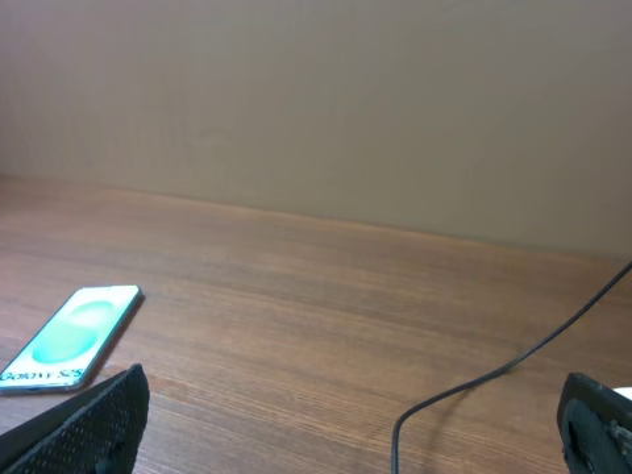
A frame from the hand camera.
(1) The phone seen at (52, 366) within 500 millimeters of the fingers' ends? True or false?
Solution: True
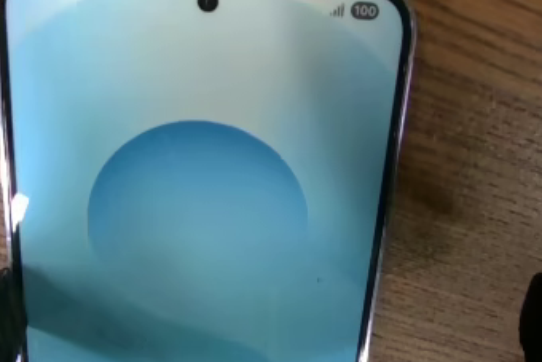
(2) The phone seen at (204, 82) within 70 millimeters of the fingers' ends? True or false?
Solution: True
